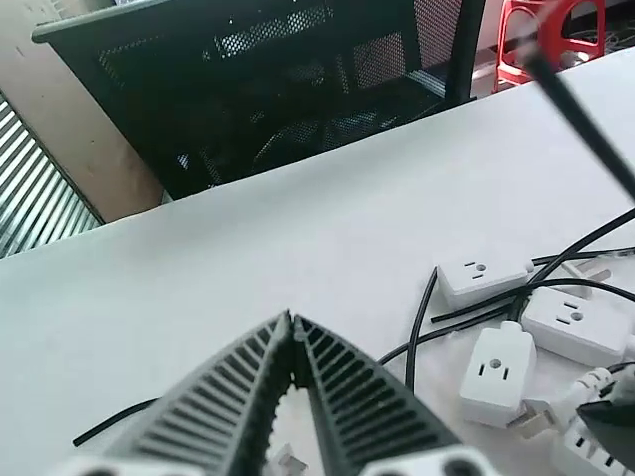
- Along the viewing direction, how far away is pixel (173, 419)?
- 89 millimeters
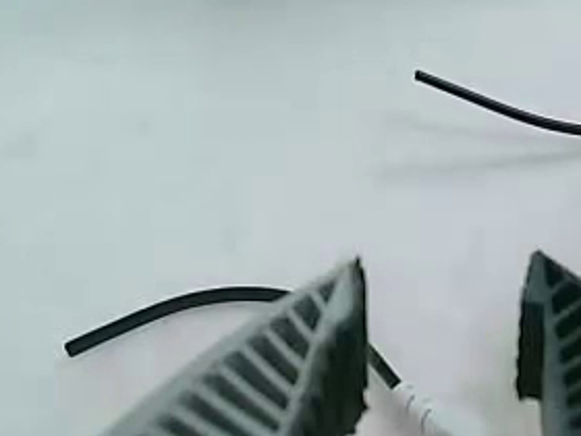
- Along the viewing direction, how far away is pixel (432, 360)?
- 263 millimeters
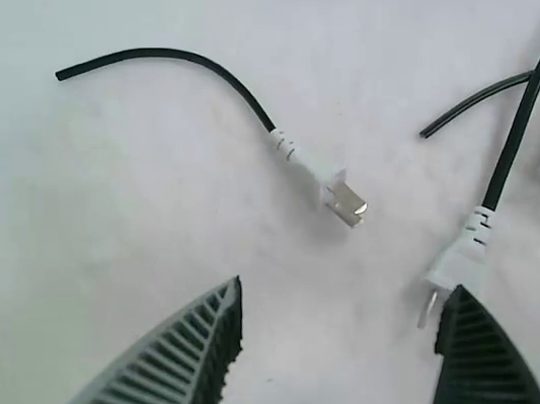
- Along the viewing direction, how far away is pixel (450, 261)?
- 168 millimeters
